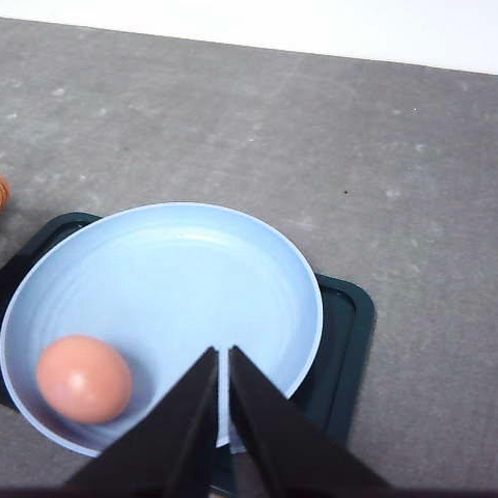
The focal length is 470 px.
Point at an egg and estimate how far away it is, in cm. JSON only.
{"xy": [83, 378], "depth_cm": 24.7}
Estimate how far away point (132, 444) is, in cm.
7.6
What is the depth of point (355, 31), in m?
0.607
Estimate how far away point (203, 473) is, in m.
0.085
